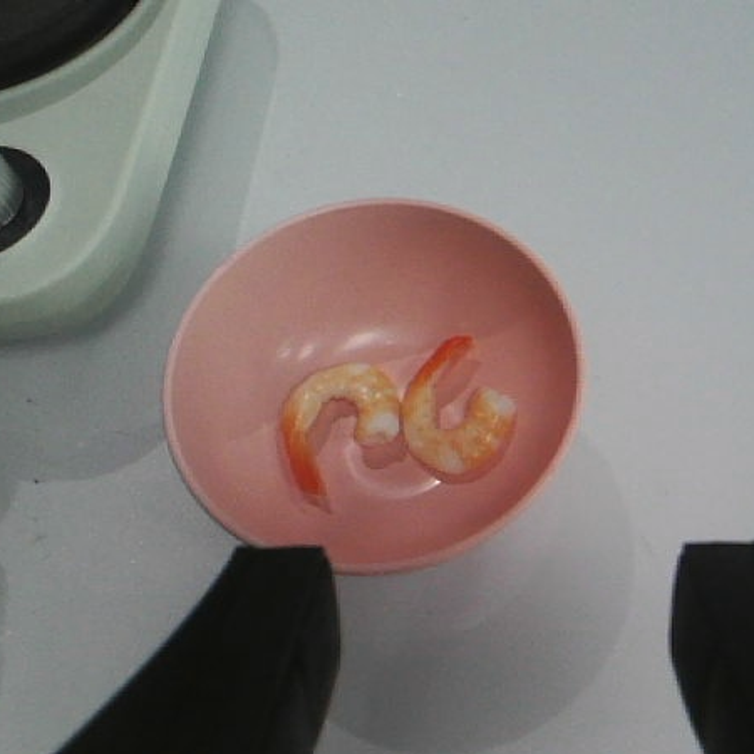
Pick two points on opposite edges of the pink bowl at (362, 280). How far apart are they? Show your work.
Real span ≈ 13.2 cm
Opposite edges: (165, 386), (580, 386)
Apparent span = 580 - 165 = 415 px
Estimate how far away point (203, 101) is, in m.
0.398
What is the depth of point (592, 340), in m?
0.339
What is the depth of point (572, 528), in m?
0.305
